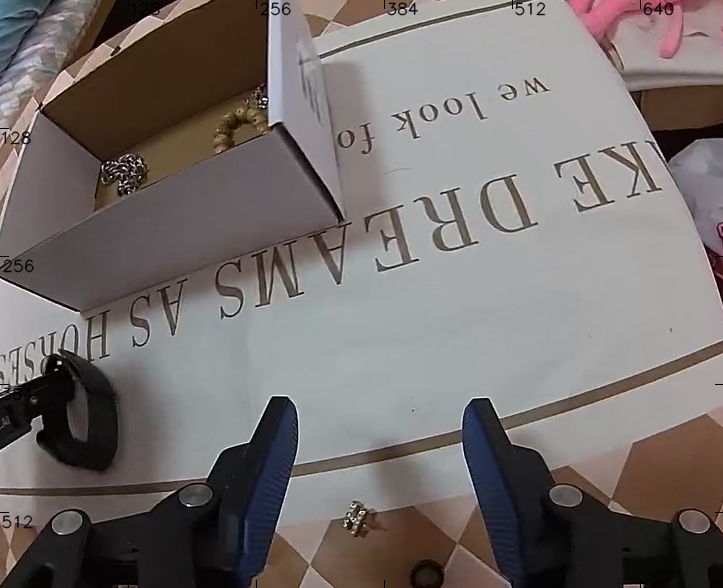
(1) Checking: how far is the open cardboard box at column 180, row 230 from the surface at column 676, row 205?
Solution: Somewhere around 22.0 centimeters.
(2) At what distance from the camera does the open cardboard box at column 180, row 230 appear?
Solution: Estimated at 18.3 centimeters.
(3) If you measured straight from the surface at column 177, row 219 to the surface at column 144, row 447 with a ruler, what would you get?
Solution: roughly 11.4 centimeters
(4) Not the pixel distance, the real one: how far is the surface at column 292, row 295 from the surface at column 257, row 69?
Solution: Around 14.4 centimeters.
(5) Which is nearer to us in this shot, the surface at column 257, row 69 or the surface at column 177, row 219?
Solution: It's the surface at column 177, row 219.
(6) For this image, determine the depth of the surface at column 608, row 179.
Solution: Close to 17.4 centimeters.
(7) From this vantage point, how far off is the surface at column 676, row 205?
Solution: 16.1 centimeters.
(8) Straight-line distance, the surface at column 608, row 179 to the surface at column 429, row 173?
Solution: Estimated: 8.3 centimeters.
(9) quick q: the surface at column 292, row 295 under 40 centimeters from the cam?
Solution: Yes
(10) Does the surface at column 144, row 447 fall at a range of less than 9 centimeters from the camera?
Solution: No
